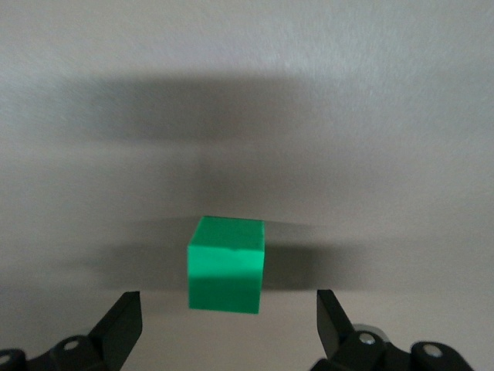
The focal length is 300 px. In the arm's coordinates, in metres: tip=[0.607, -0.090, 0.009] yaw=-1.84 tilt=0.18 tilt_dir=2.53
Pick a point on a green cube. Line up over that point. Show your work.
Green cube: pixel (225, 263)
Where the gripper would land: (229, 295)
Error right in the picture ≈ 0.001 m
Error up in the picture ≈ 0.028 m
Picture right, in the arm's axes = (cos(yaw), sin(yaw)) = (cos(-1.84), sin(-1.84)) = (-0.266, -0.964)
Picture up, in the arm's axes = (-sin(yaw), cos(yaw)) = (0.964, -0.266)
Move = error right * picture right + error up * picture up = 0.001 * (-0.266, -0.964) + 0.028 * (0.964, -0.266) = (0.027, -0.008) m
Target = tip + move = (0.607, -0.090) + (0.027, -0.008) = (0.634, -0.098) m
Distance to move = sqrt(0.027^2 + (-0.008)^2) = 0.028 m
Lined up before the move (within 0.02 m)? 0.028 >= 0.02, so no
